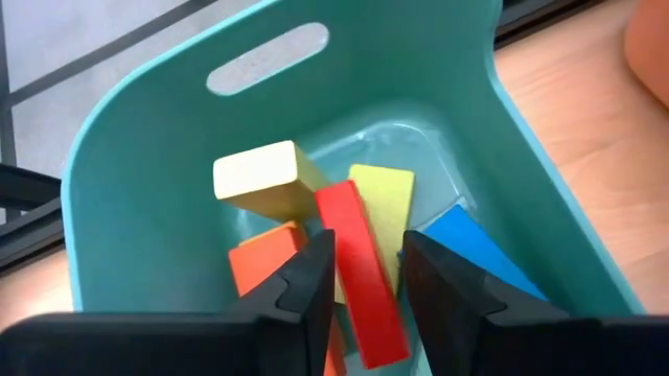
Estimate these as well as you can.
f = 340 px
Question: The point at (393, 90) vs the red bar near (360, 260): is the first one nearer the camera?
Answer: nope

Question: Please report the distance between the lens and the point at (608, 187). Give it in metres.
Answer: approx. 0.144 m

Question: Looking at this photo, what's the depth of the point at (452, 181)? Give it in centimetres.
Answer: approx. 15.5 cm

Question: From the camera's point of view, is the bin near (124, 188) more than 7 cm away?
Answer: yep

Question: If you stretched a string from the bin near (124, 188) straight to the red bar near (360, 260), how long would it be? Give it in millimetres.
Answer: approx. 86 mm

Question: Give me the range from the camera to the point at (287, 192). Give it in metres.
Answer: approx. 0.117 m

